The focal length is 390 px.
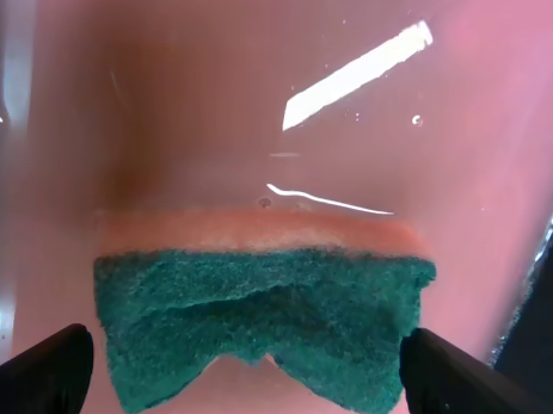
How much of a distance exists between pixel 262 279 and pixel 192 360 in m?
0.03

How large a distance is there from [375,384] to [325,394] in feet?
0.05

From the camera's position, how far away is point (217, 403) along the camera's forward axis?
0.446 feet

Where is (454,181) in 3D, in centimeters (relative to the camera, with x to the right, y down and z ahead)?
(5.3, -0.7, 11.9)

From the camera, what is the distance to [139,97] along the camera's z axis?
0.10 meters

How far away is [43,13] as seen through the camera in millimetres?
94

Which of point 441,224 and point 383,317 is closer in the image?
point 383,317

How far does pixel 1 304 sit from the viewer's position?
11.7 cm

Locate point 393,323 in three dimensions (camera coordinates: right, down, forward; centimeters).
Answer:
(3.0, 3.1, 10.4)

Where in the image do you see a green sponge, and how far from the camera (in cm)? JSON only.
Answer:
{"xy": [264, 321], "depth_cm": 10.1}

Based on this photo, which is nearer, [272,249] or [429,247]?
[272,249]

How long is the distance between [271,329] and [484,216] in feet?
0.24

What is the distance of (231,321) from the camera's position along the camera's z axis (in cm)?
10.0

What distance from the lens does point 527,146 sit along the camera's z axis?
0.387 feet

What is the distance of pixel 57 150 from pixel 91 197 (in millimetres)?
16

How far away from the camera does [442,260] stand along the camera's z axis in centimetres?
12.7

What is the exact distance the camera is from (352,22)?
0.338 feet
